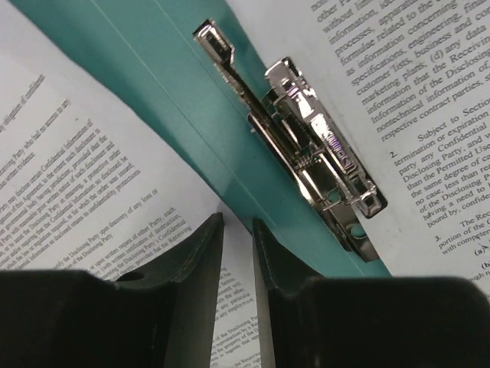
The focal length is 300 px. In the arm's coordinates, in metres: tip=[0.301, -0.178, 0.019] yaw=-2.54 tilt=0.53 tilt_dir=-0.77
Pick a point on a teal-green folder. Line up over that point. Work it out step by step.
Teal-green folder: pixel (135, 45)
Spot straight below the gripper: (235, 222)
Error right in the image ≈ -0.041 m
Error up in the image ≈ 0.082 m
Image right, in the arm's axes = (cos(yaw), sin(yaw)) = (cos(-2.54), sin(-2.54)) = (-0.824, -0.566)
Image up, in the arm's axes = (-sin(yaw), cos(yaw)) = (0.566, -0.824)
Move = error right * image right + error up * image up = -0.041 * (-0.824, -0.566) + 0.082 * (0.566, -0.824) = (0.080, -0.044) m
Target = tip + move = (0.301, -0.178) + (0.080, -0.044) = (0.381, -0.222) m
Distance to move = sqrt(0.080^2 + (-0.044)^2) = 0.091 m
Lined up before moving (within 0.02 m)? 0.091 >= 0.02, so no
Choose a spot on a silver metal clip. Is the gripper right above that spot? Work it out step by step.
Silver metal clip: pixel (289, 118)
Spot straight below the gripper: (235, 222)
Error right in the image ≈ 0.025 m
Error up in the image ≈ 0.052 m
Image right, in the arm's axes = (cos(yaw), sin(yaw)) = (cos(-2.54), sin(-2.54)) = (-0.824, -0.566)
Image up, in the arm's axes = (-sin(yaw), cos(yaw)) = (0.566, -0.824)
Move = error right * image right + error up * image up = 0.025 * (-0.824, -0.566) + 0.052 * (0.566, -0.824) = (0.009, -0.057) m
Target = tip + move = (0.301, -0.178) + (0.009, -0.057) = (0.310, -0.235) m
Distance to move = sqrt(0.009^2 + (-0.057)^2) = 0.058 m
Lined up (within 0.02 m)? 0.058 >= 0.02, so no
